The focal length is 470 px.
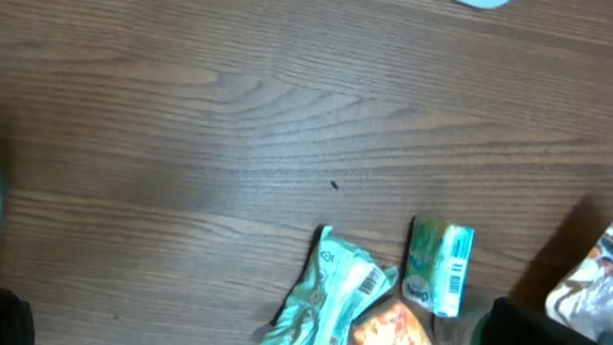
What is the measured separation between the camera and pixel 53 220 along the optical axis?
0.373 metres

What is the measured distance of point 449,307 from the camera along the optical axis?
40.8 cm

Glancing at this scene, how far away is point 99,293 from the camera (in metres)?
0.385

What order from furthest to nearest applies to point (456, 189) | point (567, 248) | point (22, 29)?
point (567, 248), point (456, 189), point (22, 29)

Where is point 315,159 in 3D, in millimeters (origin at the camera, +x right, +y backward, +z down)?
(6, -426, -12)

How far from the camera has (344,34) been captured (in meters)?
0.429

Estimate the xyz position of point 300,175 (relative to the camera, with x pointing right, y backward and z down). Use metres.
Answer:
(-0.007, -0.424, 0.002)

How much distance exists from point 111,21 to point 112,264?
0.675 ft

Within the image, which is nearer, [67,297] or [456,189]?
[67,297]

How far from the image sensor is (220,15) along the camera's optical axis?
0.401m

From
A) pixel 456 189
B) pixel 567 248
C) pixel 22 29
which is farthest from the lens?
pixel 567 248

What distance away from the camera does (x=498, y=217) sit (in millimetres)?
473

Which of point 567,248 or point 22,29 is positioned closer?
point 22,29

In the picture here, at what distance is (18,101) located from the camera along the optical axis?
362 mm

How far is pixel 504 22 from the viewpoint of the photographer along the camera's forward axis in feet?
1.536

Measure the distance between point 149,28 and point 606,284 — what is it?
0.454 metres

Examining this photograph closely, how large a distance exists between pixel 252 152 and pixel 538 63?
29.1 centimetres

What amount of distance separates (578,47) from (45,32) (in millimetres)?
497

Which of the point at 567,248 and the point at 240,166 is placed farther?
the point at 567,248

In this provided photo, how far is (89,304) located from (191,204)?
0.119 m

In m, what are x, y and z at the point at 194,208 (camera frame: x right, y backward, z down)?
(-0.097, -0.401, 0.031)

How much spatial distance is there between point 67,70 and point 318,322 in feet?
0.966

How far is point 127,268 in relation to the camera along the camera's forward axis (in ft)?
1.278
